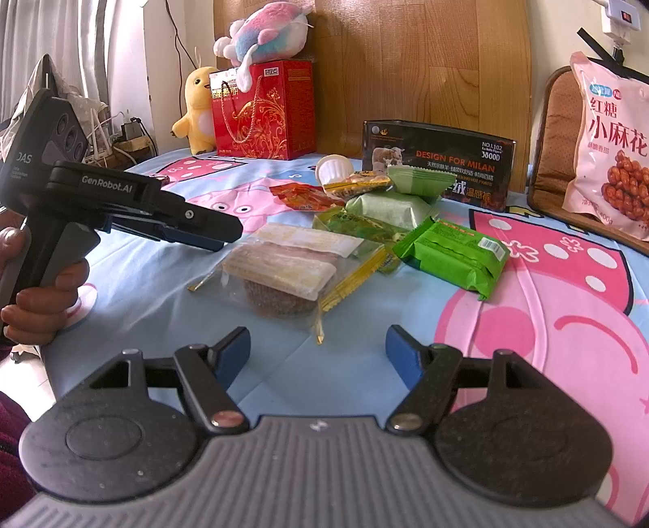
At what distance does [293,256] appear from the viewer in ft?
0.589

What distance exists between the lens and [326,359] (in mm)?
150

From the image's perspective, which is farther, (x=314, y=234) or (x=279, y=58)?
(x=279, y=58)

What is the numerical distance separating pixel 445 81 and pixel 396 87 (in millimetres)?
92

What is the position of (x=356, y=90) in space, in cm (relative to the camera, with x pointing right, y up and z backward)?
(7.6, 32.1, -50.7)

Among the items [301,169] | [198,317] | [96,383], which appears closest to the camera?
[96,383]

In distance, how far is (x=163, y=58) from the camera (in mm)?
649

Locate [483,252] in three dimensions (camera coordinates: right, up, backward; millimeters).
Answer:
(120, 5, -194)

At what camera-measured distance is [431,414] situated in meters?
0.057

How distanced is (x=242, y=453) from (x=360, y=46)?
0.598 metres

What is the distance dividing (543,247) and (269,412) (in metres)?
0.271

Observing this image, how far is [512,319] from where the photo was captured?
157 mm

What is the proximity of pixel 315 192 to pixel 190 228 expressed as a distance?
0.187 m

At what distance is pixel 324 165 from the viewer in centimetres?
34.1

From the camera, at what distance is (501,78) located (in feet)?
1.114

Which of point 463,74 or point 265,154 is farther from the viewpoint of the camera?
point 265,154

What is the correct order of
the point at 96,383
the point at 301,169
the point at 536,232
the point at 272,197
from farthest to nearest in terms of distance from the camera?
the point at 301,169, the point at 272,197, the point at 536,232, the point at 96,383

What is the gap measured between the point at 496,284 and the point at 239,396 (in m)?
0.180

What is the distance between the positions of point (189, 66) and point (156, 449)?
97.7cm

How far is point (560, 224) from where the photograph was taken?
27.0cm

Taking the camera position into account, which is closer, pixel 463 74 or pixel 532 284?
pixel 532 284

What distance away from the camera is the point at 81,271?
6.49 inches

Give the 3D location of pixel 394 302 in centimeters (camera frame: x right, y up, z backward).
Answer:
(4.9, -2.6, -18.3)
